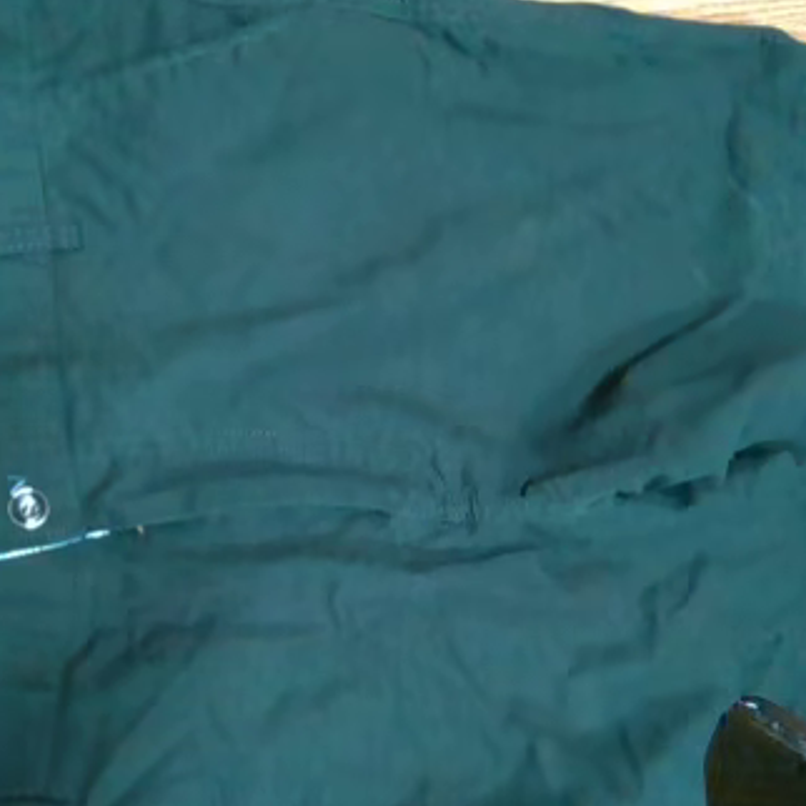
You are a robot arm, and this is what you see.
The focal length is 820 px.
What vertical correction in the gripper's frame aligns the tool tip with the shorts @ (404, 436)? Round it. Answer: Go 9 cm down.
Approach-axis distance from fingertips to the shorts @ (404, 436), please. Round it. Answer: 27 cm in the pointing direction.
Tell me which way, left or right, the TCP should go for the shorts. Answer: From what I can see, right.
